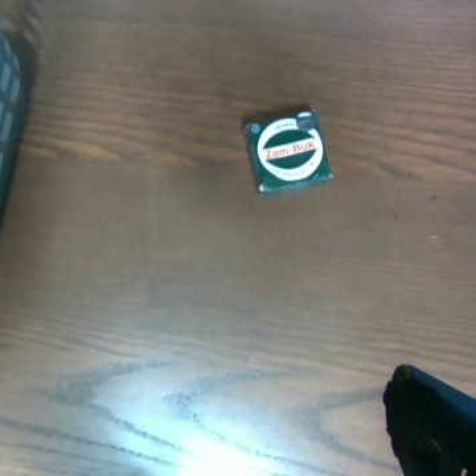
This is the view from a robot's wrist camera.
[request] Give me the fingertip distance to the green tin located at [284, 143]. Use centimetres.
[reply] about 31.9 cm
